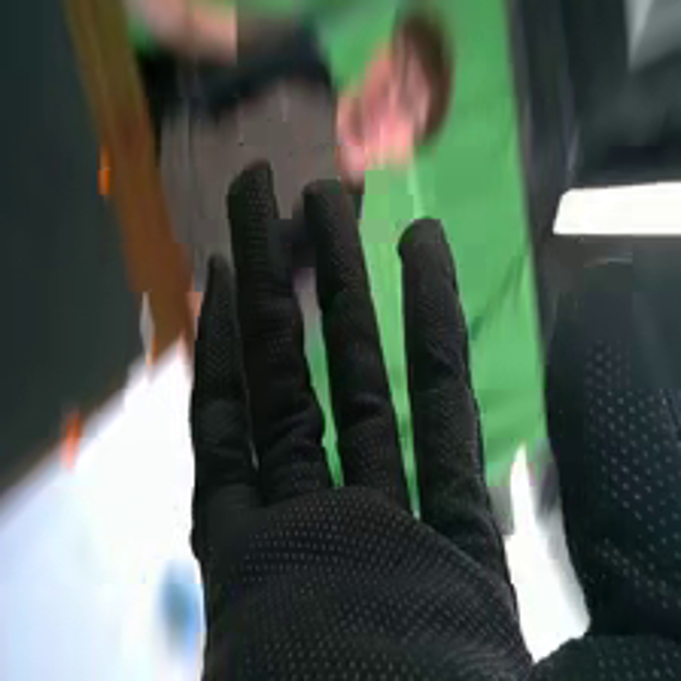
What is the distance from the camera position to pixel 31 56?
281 mm

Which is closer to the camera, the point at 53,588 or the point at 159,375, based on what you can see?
the point at 53,588

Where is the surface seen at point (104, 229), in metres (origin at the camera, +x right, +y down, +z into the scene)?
(-0.233, -0.059, 0.332)

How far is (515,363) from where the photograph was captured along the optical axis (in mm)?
1501

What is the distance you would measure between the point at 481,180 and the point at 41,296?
4.744 feet

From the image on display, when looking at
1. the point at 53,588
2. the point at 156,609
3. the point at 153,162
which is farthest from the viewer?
the point at 153,162

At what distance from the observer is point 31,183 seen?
0.841 feet

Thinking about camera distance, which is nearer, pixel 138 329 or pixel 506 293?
pixel 138 329

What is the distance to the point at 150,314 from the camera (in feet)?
1.262

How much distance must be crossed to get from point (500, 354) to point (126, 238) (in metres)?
1.458

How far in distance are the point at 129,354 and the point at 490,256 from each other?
1401 millimetres

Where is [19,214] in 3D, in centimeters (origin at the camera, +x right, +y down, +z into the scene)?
(-22.9, -4.9, 24.1)

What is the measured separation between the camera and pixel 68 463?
0.244 meters

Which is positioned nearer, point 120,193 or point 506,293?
point 120,193

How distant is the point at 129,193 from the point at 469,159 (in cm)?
130.6

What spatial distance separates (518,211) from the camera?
142.3 cm

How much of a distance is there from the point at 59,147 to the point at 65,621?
0.217 metres

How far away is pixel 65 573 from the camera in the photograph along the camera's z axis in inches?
8.87

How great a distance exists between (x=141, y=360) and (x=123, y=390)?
39 mm

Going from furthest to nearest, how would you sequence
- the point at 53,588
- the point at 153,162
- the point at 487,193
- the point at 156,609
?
the point at 487,193
the point at 153,162
the point at 156,609
the point at 53,588

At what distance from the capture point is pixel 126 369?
0.324 m

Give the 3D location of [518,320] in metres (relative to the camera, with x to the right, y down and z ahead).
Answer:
(0.757, -0.042, 1.483)

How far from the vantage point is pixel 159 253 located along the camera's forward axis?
429 millimetres
